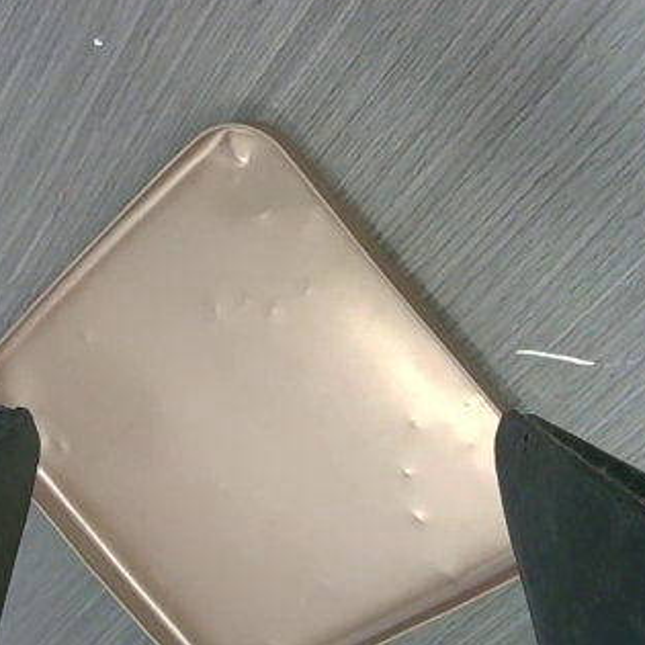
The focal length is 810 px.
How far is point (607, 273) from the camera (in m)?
0.24
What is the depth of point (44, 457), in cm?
34.8
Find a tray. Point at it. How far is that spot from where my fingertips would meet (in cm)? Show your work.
Where the fingertips would meet: pixel (264, 422), depth ≈ 14.9 cm
Tray: pixel (269, 453), depth ≈ 30.6 cm
Ahead = object depth - fingertip depth = 30.6 - 14.9 = 15.7 cm
Right of the fingertips ≈ -0.2 cm
Down from the fingertips ≈ 3.1 cm
Distance = √(ahead² + right² + down²) = √(15.7² + (-0.2)² + 3.1²) = 16.0 cm
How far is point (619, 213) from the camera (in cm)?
23.8
